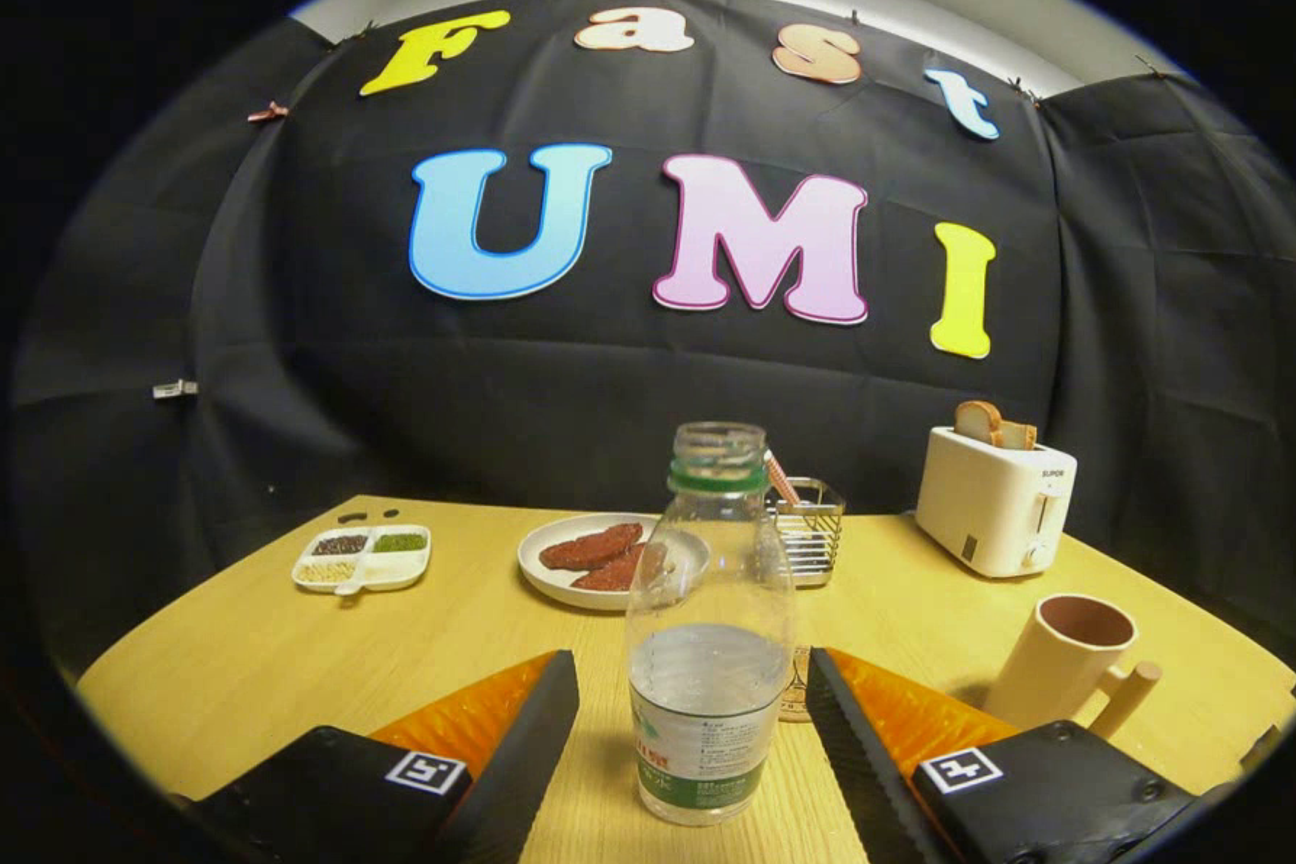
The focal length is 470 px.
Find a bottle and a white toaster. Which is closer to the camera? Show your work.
Bottle: at (712, 582), depth ≈ 13.8 cm
White toaster: at (996, 492), depth ≈ 45.2 cm
Comparison: 13.8 < 45.2
Answer: bottle
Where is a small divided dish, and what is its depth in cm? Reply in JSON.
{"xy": [338, 557], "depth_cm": 38.9}
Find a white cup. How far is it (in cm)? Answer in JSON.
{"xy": [1079, 644], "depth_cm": 18.2}
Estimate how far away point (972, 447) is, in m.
0.504
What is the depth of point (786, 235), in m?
0.659
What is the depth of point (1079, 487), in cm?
88.1
